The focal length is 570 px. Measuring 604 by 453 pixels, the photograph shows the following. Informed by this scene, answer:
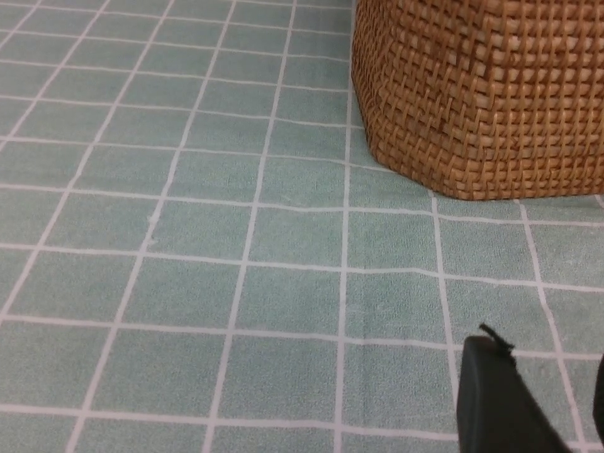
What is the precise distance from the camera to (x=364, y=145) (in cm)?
34.0

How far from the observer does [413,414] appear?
21.9cm

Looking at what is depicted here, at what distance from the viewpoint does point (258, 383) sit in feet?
0.744

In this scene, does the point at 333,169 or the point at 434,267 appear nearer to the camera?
the point at 434,267

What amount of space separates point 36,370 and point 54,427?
0.089ft

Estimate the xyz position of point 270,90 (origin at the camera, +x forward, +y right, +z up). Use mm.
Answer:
(379, -21, 90)

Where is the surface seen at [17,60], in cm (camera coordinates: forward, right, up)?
(38.9, -18.7, 11.0)

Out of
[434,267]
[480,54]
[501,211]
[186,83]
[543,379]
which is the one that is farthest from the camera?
[186,83]

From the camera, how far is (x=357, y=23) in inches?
14.35

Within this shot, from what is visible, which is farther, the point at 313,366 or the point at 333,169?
the point at 333,169

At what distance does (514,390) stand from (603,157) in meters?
0.248

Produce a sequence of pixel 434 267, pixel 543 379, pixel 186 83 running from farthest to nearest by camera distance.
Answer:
pixel 186 83 → pixel 434 267 → pixel 543 379

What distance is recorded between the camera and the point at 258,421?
216mm

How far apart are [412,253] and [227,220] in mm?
95

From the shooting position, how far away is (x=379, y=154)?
0.326 metres

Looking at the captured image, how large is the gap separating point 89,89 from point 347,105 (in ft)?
0.536

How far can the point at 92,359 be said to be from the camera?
23.2 centimetres

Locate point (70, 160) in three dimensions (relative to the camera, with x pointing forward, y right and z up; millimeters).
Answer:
(319, -126, 36)

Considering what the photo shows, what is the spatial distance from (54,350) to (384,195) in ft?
0.576

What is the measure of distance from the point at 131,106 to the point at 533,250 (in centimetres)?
24.9

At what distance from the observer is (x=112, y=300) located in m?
0.253

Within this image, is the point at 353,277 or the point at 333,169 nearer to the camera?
the point at 353,277

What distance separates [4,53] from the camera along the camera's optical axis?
1.295 feet
